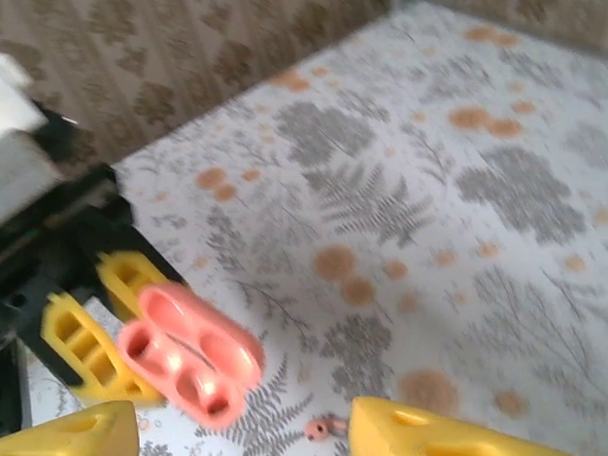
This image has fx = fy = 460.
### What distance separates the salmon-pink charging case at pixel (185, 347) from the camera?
19.4 centimetres

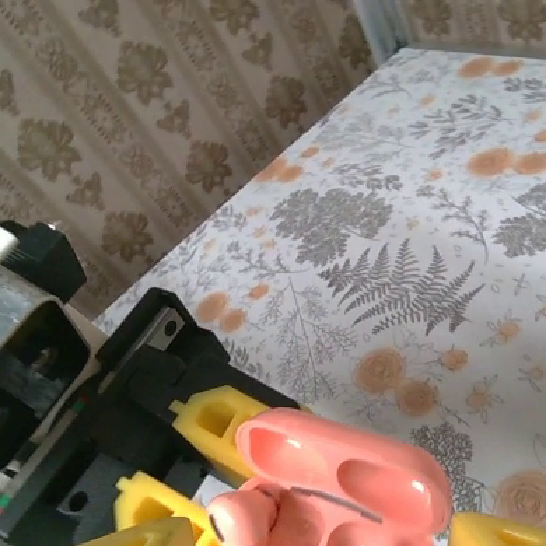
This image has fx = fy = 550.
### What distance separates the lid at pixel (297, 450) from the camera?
14.5 centimetres

